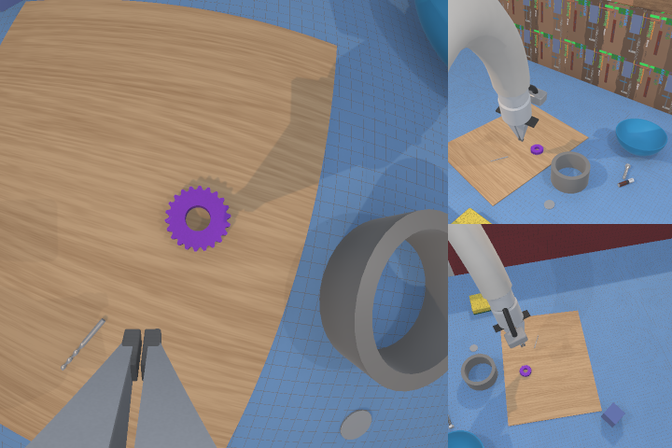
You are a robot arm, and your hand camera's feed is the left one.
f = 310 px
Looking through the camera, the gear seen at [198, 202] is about 6.6 inches away.
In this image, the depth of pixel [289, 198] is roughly 7.1 inches.
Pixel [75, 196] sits 6.8 inches from the camera.
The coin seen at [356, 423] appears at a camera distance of 6.8 inches.
